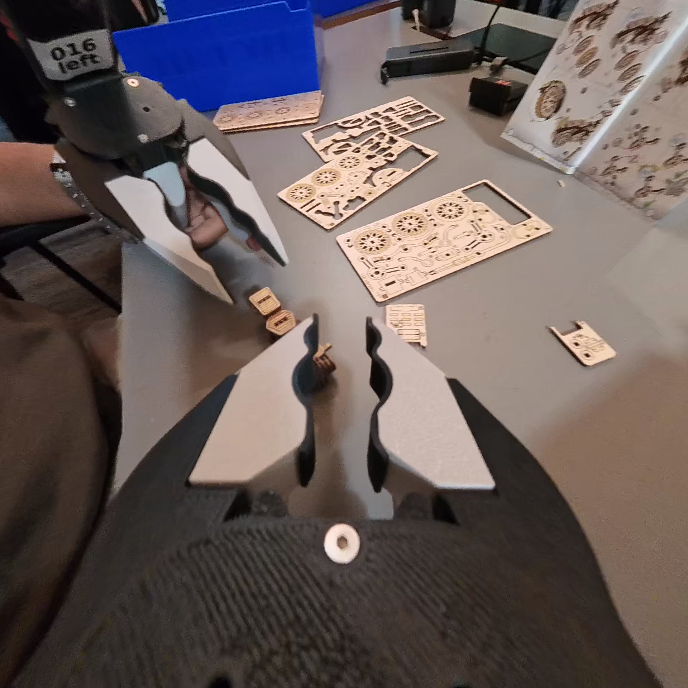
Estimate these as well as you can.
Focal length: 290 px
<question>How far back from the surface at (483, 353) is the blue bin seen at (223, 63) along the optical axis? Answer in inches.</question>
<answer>8.8in.</answer>
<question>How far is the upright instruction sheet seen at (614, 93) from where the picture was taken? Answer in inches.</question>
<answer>9.4in.</answer>
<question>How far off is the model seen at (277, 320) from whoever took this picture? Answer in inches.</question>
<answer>7.3in.</answer>
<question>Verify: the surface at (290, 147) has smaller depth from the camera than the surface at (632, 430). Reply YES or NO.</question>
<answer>NO.</answer>
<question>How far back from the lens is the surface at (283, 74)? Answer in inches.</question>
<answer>17.1in.</answer>
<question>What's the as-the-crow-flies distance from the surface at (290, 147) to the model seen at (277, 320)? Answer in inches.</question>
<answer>12.3in.</answer>
